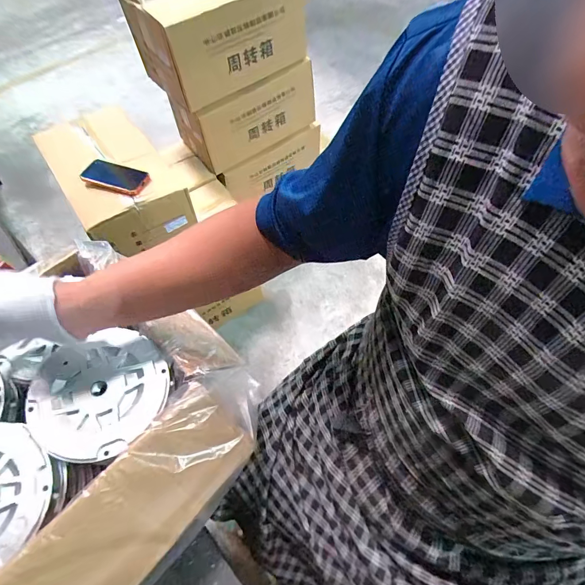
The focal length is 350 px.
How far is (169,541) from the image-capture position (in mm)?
376

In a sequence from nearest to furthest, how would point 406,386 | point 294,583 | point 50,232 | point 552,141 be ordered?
point 552,141 → point 406,386 → point 294,583 → point 50,232

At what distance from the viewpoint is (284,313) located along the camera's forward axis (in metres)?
1.37

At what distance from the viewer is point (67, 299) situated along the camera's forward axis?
1.049ft

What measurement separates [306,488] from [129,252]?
2.242ft

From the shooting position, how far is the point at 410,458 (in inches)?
13.47

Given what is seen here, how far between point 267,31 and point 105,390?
3.275ft

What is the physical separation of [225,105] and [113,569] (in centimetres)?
106.8

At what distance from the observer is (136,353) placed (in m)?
0.40

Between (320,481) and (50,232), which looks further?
(50,232)

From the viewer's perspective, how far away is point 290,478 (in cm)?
49.3

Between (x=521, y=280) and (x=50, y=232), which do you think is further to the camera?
(x=50, y=232)

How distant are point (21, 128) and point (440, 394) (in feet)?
8.31

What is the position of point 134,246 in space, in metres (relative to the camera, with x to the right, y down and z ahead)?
(-0.390, -0.112, 0.880)

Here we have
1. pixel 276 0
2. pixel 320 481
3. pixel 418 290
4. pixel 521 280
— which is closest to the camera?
pixel 521 280

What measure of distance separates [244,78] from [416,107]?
98.1 cm

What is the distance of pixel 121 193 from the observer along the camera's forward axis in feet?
2.77

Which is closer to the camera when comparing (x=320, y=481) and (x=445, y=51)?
(x=445, y=51)

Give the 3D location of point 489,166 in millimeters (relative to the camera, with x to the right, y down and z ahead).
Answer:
(101, -64, 180)

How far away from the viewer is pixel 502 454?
0.24 metres

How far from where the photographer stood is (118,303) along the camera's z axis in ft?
1.12

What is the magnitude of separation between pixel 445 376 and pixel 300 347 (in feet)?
3.60

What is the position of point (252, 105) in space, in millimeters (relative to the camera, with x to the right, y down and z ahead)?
(-120, -567, 1083)
